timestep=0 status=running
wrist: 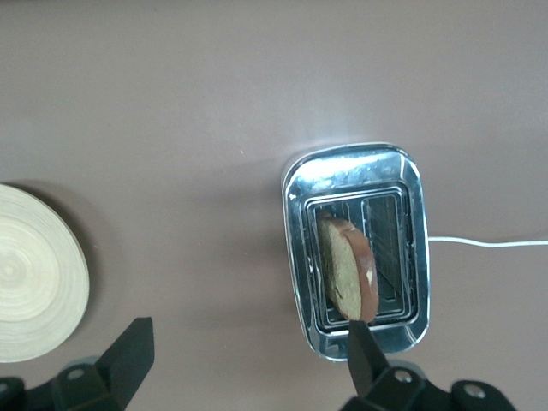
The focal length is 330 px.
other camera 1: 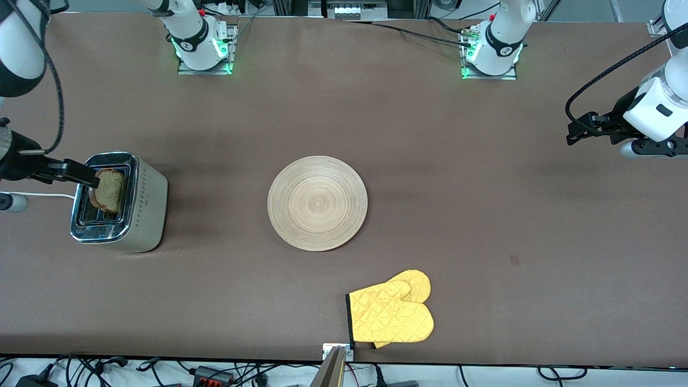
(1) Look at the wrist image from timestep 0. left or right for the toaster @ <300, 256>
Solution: right
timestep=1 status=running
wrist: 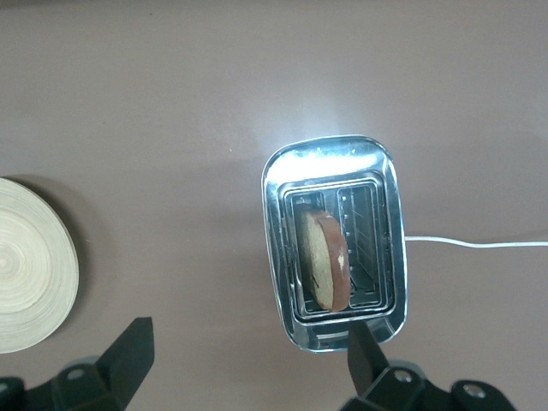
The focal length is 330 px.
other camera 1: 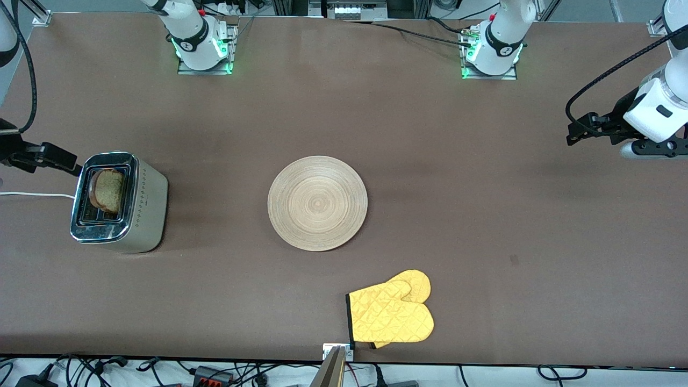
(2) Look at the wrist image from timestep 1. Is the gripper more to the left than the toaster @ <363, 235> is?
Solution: Yes
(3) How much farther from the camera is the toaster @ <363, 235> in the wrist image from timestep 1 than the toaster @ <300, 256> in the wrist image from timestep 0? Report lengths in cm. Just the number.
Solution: 6
